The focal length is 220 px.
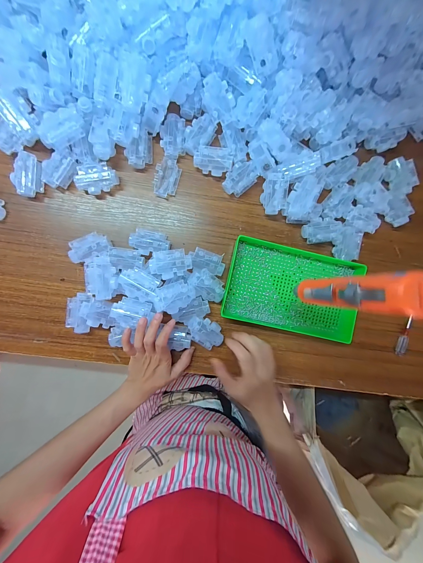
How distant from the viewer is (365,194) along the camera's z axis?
0.391 meters

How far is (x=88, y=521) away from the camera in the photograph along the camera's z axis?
0.165 m

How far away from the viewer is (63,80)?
34.4cm

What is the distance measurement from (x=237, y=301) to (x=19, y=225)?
41.6 cm

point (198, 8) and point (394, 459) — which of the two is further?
point (394, 459)

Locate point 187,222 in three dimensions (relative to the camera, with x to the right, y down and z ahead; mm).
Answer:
(-46, -112, 413)

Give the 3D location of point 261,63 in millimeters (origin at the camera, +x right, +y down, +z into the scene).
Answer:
(80, -350, 351)

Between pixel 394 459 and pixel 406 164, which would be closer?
pixel 406 164

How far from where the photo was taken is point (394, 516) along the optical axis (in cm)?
46.6

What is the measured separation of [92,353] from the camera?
40.2 centimetres

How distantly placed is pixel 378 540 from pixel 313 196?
69.6 cm

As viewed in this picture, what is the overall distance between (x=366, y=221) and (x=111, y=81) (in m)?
0.494

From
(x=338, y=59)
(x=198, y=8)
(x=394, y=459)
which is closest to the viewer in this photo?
(x=198, y=8)

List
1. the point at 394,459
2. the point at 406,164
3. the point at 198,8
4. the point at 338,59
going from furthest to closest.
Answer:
the point at 394,459 > the point at 406,164 > the point at 338,59 > the point at 198,8

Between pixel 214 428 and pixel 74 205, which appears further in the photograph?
pixel 74 205

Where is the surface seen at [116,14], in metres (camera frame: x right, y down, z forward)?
(-0.138, -0.388, 0.317)

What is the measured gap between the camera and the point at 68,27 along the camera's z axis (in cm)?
34.8

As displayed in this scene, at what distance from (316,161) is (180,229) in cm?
26.1

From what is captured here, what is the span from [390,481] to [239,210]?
68.6 centimetres

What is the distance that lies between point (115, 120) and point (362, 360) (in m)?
0.624

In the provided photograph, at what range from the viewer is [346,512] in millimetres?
427

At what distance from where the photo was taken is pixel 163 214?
16.19 inches

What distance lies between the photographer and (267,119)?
36.2cm
